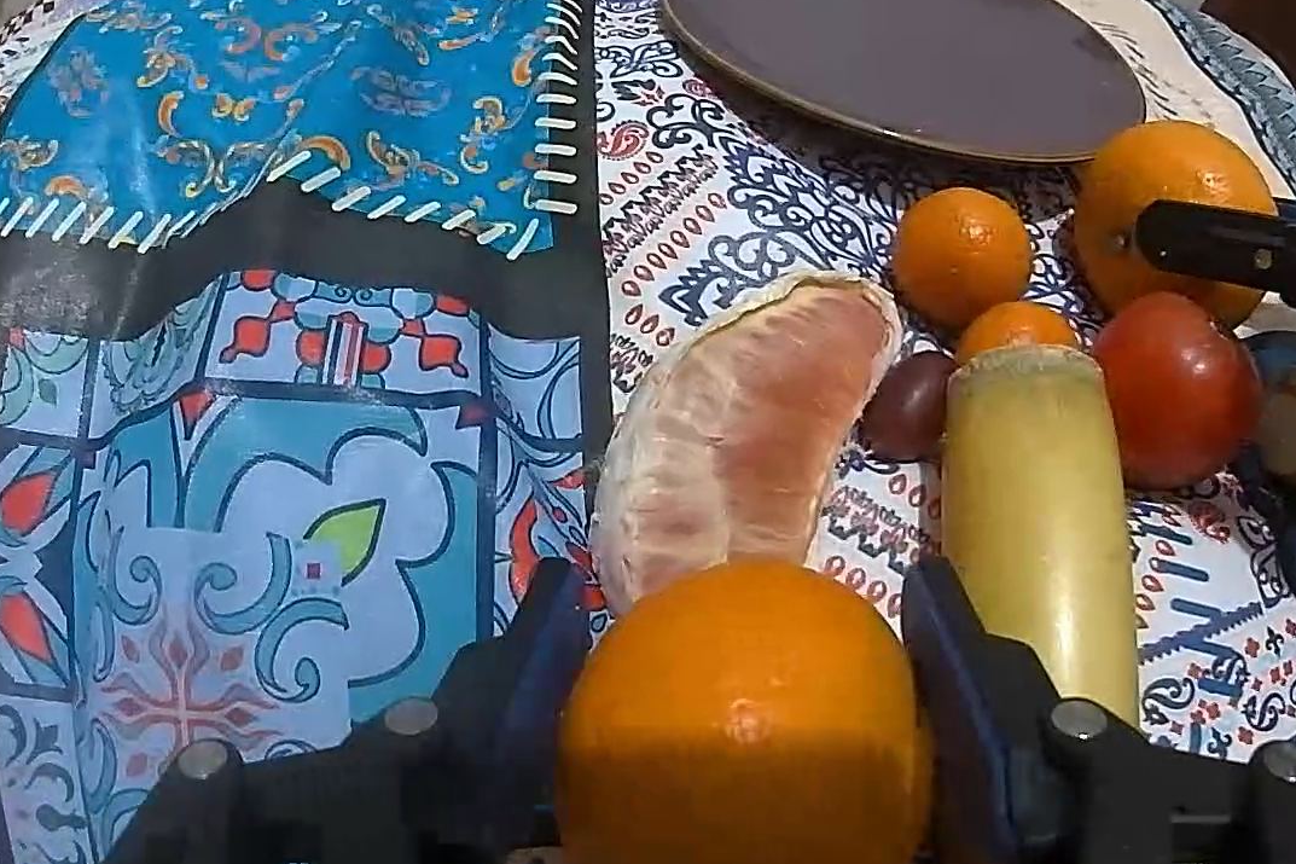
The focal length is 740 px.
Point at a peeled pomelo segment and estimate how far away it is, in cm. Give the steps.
Pixel: (722, 448)
Edge pixels: (632, 397), (826, 485)
Apparent size = √((826 - 632)² + (485 - 397)²) = 213 px
Real size ≈ 4.3 cm
Depth = focal length · real size / apparent size = 740 · 4.3 / 213 = 14.9 cm
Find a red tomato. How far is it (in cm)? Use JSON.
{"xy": [1185, 388], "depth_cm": 14.8}
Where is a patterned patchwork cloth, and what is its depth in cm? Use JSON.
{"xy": [279, 273], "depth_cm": 14.2}
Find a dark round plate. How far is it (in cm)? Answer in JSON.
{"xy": [877, 34], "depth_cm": 27.0}
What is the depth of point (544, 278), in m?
0.185
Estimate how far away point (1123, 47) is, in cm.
32.2
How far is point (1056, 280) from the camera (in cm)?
21.0
